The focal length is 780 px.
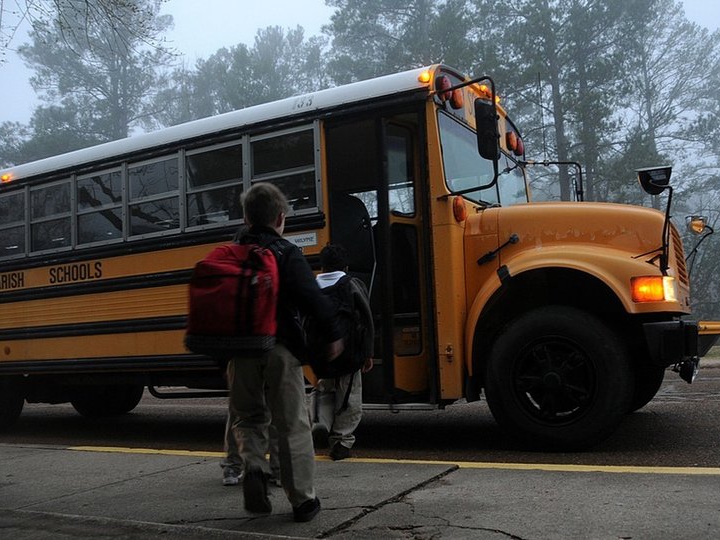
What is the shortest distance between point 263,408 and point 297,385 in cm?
28

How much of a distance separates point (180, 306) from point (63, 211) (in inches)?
70.4

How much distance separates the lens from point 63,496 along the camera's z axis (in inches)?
180

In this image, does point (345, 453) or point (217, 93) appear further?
point (217, 93)

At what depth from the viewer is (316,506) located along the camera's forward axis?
3.64 m

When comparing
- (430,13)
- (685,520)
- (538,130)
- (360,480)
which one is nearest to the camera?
(685,520)

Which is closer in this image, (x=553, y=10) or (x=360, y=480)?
(x=360, y=480)

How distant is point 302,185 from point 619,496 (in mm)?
3358

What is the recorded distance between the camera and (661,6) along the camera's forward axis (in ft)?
89.6

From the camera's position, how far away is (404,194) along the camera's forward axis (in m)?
5.86

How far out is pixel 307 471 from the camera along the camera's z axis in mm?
3626

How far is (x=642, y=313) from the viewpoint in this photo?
482cm

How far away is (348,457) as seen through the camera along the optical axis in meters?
5.39

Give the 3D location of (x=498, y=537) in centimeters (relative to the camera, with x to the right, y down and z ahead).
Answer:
(57, 110, 321)

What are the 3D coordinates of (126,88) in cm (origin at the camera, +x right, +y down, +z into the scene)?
(-1001, -779, 3379)

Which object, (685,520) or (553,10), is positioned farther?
(553,10)

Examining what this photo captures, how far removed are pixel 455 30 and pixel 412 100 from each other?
18720 millimetres

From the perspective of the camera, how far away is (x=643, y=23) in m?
24.6

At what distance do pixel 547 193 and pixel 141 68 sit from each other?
72.0 feet

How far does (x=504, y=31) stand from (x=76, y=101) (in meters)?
18.7

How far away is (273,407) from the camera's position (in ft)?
12.1

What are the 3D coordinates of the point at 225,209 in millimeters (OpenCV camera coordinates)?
(-1094, -492, 6392)

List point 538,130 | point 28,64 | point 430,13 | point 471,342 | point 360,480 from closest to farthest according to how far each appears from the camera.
1. point 360,480
2. point 471,342
3. point 538,130
4. point 430,13
5. point 28,64
